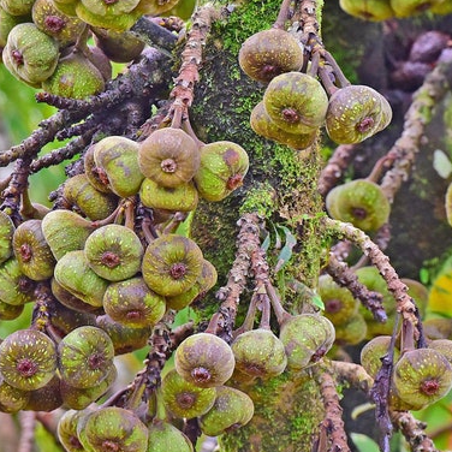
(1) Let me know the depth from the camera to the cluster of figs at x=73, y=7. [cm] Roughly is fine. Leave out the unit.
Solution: 82
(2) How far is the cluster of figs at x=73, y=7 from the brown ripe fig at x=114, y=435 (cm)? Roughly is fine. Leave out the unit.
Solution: 23
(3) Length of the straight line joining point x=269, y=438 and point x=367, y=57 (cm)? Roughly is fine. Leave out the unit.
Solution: 41
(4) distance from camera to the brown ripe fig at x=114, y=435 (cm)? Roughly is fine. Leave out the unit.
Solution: 79
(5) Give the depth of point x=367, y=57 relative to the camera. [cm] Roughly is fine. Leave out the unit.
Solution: 119
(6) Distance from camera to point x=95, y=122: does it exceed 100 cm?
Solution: No.
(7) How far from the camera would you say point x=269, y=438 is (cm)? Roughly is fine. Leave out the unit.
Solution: 87
